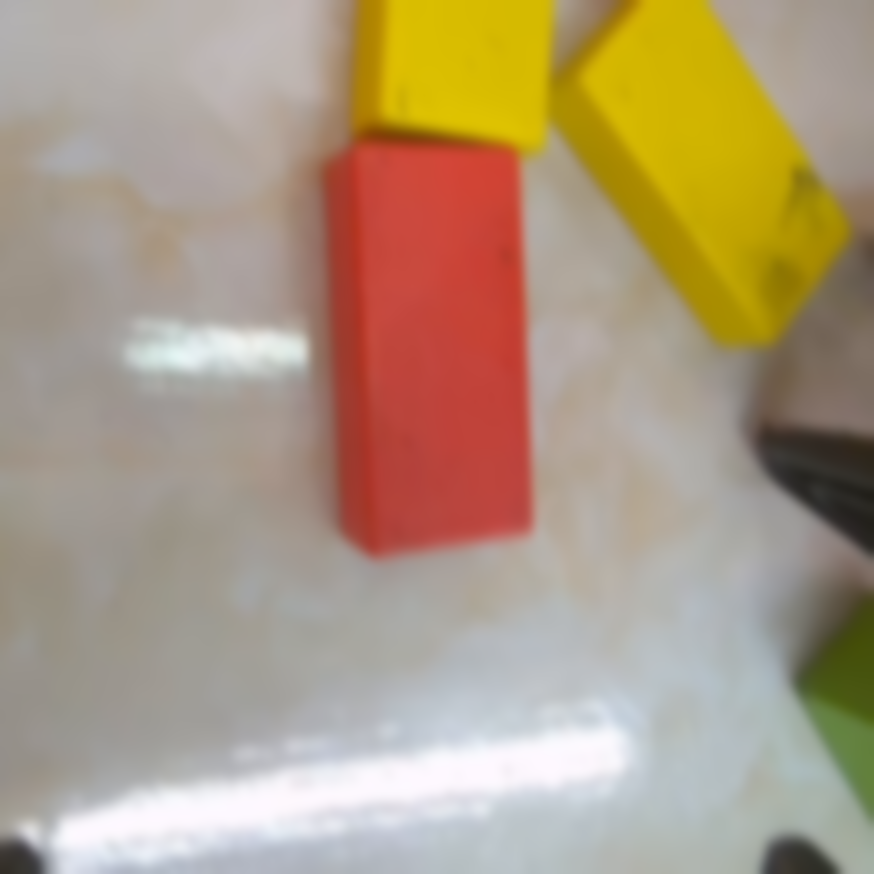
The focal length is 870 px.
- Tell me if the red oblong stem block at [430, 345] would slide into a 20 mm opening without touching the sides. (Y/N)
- N
